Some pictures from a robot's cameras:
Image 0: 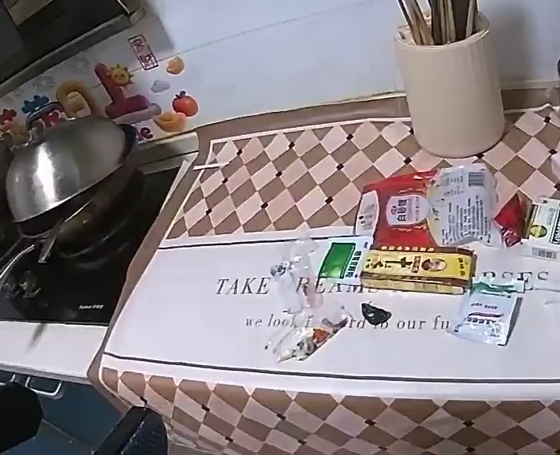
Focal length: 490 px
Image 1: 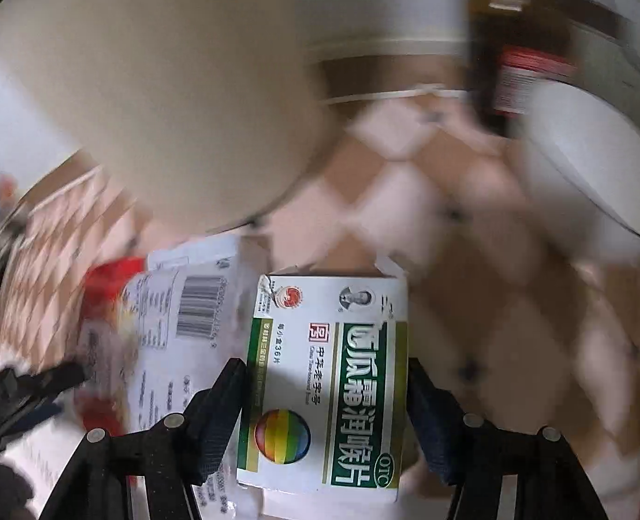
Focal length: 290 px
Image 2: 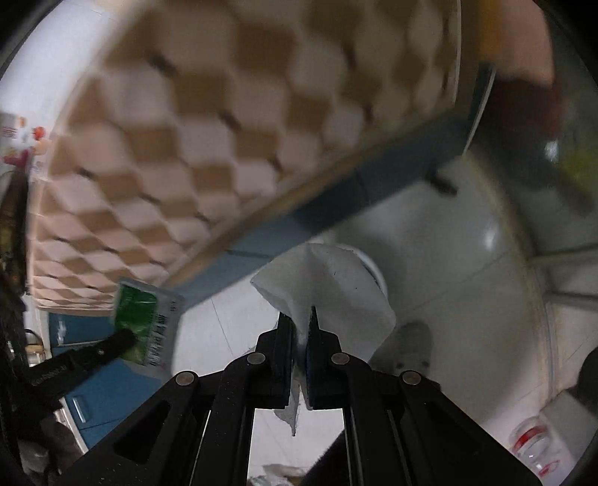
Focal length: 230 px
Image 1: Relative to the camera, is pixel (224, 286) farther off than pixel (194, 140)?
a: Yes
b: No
a
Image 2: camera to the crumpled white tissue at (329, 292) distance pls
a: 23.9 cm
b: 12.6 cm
b
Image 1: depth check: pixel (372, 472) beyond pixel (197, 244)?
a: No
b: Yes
a
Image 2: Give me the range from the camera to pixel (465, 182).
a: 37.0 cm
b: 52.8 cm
b
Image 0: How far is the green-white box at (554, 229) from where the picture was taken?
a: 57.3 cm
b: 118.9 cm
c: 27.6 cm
a
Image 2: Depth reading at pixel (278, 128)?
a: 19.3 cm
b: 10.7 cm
a
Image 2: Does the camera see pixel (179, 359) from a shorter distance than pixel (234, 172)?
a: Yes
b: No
b
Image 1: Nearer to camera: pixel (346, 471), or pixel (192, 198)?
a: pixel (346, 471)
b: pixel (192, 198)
a
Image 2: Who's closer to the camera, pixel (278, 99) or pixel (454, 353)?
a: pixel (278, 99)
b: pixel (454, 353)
a
